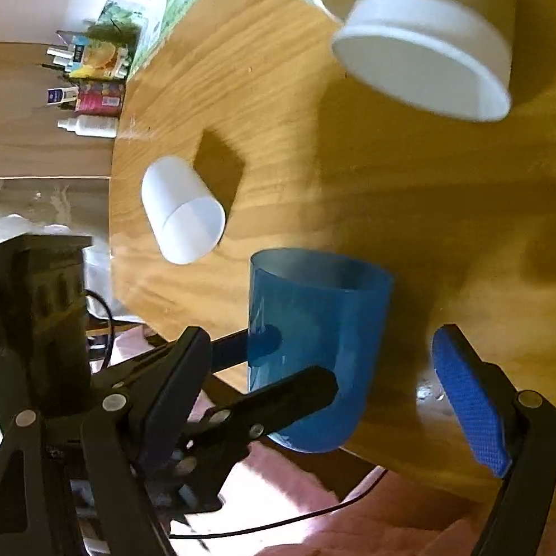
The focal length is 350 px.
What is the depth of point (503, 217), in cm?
13.5
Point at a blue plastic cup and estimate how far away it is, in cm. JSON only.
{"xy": [325, 303], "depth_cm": 13.4}
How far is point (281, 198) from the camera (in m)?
0.234
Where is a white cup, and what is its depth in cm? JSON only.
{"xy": [185, 217], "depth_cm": 25.3}
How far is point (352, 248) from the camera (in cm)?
19.4
